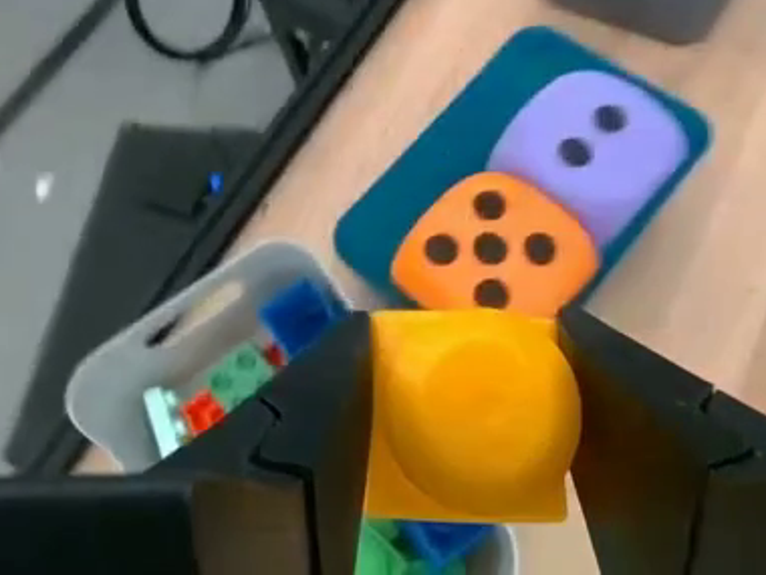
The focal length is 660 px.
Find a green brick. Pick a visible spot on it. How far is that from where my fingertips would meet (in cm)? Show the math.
Where the fingertips would meet: at (450, 333), depth: about 11.0 cm
Green brick: at (230, 372), depth: about 34.6 cm
Forward = object depth - fingertip depth = 34.6 - 11.0 = 23.6 cm
Right of the fingertips: about -9.5 cm
Down from the fingertips: about 6.2 cm
Distance = sqrt(forward^2 + right^2 + down^2) = sqrt(23.6^2 + (-9.5)^2 + 6.2^2) = 26.2 cm
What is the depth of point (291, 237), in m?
0.421
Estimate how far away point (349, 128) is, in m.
0.449
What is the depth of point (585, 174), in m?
0.326
